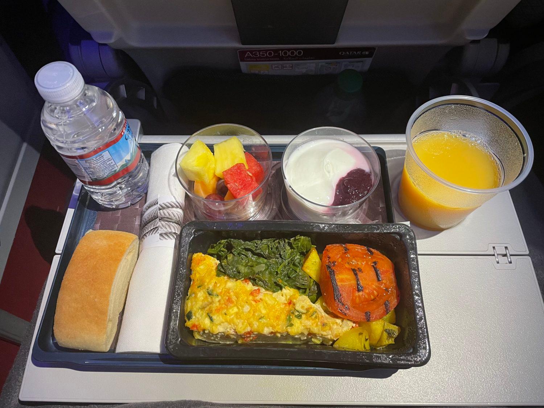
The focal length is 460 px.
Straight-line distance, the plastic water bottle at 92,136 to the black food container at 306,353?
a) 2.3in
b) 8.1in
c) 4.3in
b

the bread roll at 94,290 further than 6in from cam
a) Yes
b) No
a

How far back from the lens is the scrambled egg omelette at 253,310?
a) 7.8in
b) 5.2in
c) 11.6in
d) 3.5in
c

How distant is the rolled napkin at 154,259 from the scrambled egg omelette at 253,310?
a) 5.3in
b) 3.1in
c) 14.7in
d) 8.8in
b

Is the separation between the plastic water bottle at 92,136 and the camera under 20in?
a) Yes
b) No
a

